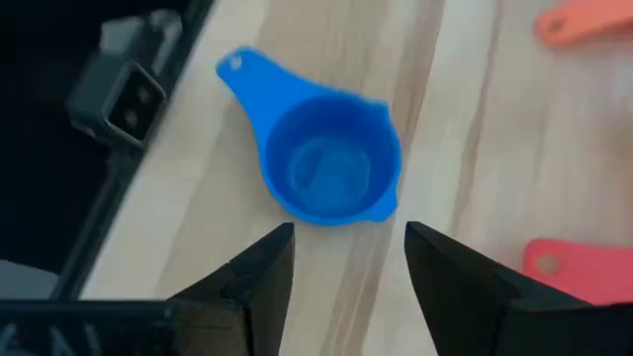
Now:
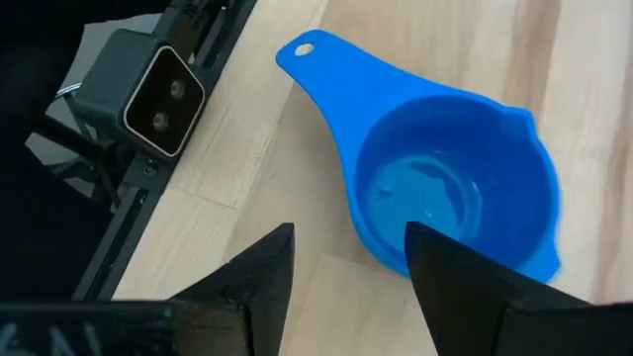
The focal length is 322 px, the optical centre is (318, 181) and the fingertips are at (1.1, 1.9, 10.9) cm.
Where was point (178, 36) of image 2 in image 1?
[144, 54]
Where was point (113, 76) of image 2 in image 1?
[96, 87]
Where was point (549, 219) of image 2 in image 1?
[393, 175]
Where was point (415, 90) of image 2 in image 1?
[309, 92]
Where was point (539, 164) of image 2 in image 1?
[390, 140]
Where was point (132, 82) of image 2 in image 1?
[111, 92]
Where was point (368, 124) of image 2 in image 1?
[276, 118]
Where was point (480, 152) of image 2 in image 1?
[362, 133]
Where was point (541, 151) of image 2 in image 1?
[391, 131]
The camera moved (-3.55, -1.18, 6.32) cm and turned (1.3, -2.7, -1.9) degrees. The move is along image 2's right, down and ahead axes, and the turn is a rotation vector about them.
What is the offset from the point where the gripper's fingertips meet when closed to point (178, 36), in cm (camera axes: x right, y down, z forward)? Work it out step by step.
Match in image 1: (144, 54)
Lens distortion: small
Without the rotation = (144, 54) rotated by (-1.3, 2.7, 1.9) degrees = (169, 60)
Shift in y = 60 - 36 = 24 px
Pixels from centre = 60 - 181 = -121 px
Depth = (focal length * move down - pixels from centre * move ahead) / shift = (322 * (-1.18) - (-121) * 6.32) / 24 = (-379.96 - (-764.72)) / 24 = 384.76 / 24 = 16.0 cm
Right of the camera = (x - centre x) * depth / focal length = (178 - 318) * 16.0 / 322 = -7.0 cm
Down from the camera = (y - centre y) * depth / focal length = (36 - 181) * 16.0 / 322 = -7.2 cm
Offset = (right, down, depth) - fingertips = (-7.0, -7.2, 16.0) - (1.1, 1.9, 10.9) = (-8.1, -9.1, 5.1) cm
Between the fingers? no
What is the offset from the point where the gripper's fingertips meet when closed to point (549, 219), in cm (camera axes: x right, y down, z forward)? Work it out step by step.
Match in image 1: (393, 175)
Lens distortion: small
Without the rotation = (393, 175) rotated by (-1.3, 2.7, 1.9) degrees = (409, 185)
Shift in x = 409 - 549 = -140 px
Pixels from centre = 409 - 318 = 91 px
Depth = (focal length * move right - pixels from centre * move ahead) / shift = (322 * (-3.55) - 91 * 6.32) / (-140) = (-1143.1 - 575.12) / (-140) = -1718.22 / (-140) = 12.3 cm
Right of the camera = (x - centre x) * depth / focal length = (549 - 318) * 12.3 / 322 = 8.8 cm
Down from the camera = (y - centre y) * depth / focal length = (219 - 181) * 12.3 / 322 = 1.5 cm
Offset = (right, down, depth) - fingertips = (8.8, 1.5, 12.3) - (1.1, 1.9, 10.9) = (7.7, -0.4, 1.4) cm
Between the fingers? no
